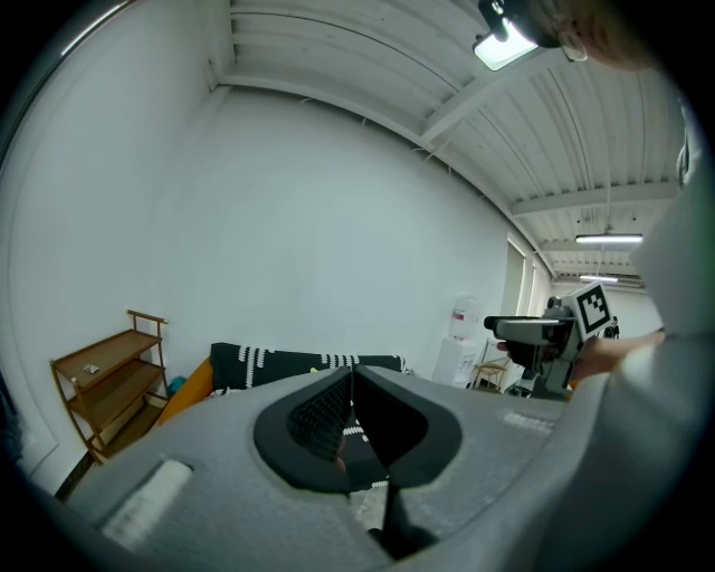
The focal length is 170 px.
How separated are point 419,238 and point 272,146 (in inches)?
59.23

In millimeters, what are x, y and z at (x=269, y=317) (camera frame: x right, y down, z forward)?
(-613, 226, 1116)

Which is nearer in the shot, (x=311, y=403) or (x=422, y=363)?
(x=311, y=403)

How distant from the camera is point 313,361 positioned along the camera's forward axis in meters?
1.179

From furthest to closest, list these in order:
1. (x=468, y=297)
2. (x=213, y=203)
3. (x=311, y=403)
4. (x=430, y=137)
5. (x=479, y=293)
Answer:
(x=479, y=293) → (x=468, y=297) → (x=430, y=137) → (x=213, y=203) → (x=311, y=403)

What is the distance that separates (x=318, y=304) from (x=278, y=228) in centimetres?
62.5

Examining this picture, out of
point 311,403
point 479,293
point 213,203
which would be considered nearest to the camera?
point 311,403

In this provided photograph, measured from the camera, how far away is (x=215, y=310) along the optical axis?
0.967 metres

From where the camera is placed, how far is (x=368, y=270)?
136.2 centimetres

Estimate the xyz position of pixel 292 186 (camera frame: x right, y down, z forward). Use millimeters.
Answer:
(-471, -745, 1097)

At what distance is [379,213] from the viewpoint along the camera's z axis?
4.475 feet

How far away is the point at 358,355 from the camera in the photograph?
1.359 meters

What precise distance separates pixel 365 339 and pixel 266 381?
842 mm

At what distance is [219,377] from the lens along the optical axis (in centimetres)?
87.3

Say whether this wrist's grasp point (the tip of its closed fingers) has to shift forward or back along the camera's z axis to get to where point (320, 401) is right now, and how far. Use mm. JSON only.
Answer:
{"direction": "back", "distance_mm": 36}

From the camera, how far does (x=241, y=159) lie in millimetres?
929

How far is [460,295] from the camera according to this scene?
5.999 ft

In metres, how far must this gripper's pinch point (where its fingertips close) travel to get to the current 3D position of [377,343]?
1.415

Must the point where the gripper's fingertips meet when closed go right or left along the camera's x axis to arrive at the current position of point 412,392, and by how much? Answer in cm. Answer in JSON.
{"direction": "right", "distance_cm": 1.9}

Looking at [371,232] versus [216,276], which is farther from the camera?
[371,232]

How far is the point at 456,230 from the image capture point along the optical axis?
5.703ft

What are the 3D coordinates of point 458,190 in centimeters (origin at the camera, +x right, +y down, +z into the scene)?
(128.2, -119.7, 174.1)

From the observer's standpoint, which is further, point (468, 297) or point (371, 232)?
point (468, 297)

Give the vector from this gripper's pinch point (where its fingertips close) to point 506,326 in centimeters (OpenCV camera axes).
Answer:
(19.4, 0.1, 6.7)

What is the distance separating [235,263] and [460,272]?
222.1 centimetres

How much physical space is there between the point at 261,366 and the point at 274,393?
124.8 centimetres

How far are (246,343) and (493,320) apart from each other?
1.361m
